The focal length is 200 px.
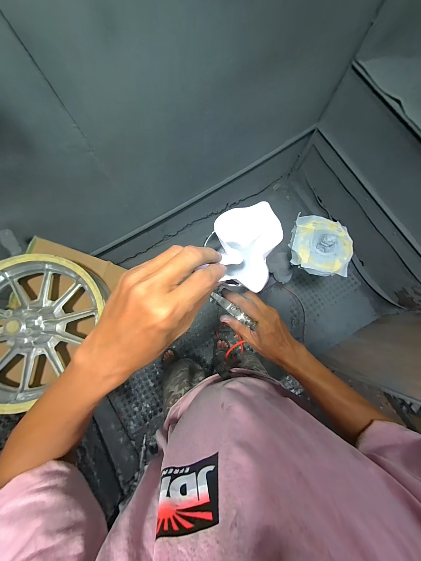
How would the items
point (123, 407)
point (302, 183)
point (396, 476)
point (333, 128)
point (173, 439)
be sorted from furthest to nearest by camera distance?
point (302, 183)
point (123, 407)
point (333, 128)
point (173, 439)
point (396, 476)

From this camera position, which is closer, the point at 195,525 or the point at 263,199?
the point at 195,525

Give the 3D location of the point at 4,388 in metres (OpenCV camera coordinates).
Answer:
(-0.611, 0.319, 0.597)

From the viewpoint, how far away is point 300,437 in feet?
0.82

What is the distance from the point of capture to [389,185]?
3.376 feet

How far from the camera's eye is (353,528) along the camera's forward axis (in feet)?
0.52

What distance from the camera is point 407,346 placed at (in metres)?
0.93

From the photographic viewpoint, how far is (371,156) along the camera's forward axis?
105.1 cm

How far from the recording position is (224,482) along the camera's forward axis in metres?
0.20

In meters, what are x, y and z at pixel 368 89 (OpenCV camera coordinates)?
(0.724, -0.883, 0.922)

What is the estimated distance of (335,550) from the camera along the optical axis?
14.8 cm

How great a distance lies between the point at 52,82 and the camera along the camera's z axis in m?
0.48

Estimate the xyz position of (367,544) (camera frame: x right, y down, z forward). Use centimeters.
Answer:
(11.4, 19.2, 15.0)

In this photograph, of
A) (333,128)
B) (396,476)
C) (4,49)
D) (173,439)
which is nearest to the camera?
(396,476)

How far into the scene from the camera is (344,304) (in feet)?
4.68

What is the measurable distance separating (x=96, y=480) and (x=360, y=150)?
2.21 m

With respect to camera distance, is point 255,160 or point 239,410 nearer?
point 239,410

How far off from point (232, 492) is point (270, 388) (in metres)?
0.27

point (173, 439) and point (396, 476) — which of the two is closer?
point (396, 476)

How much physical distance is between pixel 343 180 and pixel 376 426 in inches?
54.28

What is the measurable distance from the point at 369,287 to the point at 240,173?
3.816ft

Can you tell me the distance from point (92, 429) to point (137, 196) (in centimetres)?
139.2

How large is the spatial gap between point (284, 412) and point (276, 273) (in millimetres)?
597
